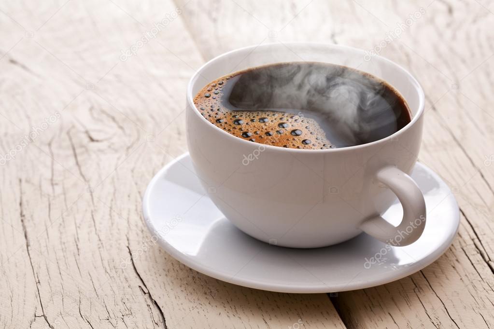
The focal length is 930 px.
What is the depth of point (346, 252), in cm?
42.2
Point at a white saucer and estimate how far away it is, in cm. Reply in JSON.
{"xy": [281, 264], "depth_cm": 41.3}
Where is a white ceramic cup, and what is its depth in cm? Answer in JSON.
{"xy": [309, 175], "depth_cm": 38.9}
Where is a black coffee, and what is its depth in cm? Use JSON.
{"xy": [303, 105], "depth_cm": 43.9}
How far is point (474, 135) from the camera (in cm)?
52.0
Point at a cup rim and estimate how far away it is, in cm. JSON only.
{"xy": [309, 150], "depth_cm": 38.4}
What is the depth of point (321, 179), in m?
0.391
